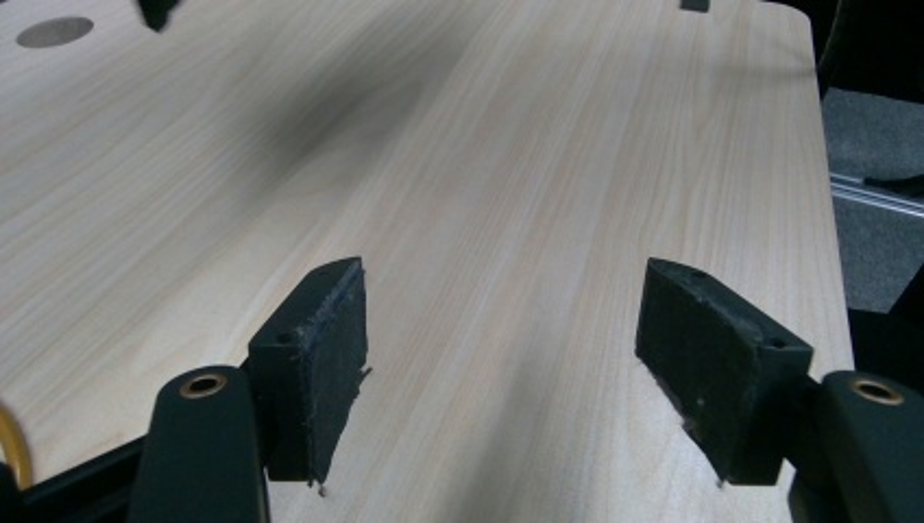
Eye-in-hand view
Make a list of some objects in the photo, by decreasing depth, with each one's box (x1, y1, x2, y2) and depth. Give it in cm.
black plastic part: [636, 259, 813, 486], 9.1 cm
black plastic part: [246, 257, 368, 484], 8.7 cm
black plastic part: [17, 438, 144, 523], 7.7 cm
black plastic part: [815, 370, 924, 523], 7.1 cm
black plastic part: [129, 366, 268, 523], 6.8 cm

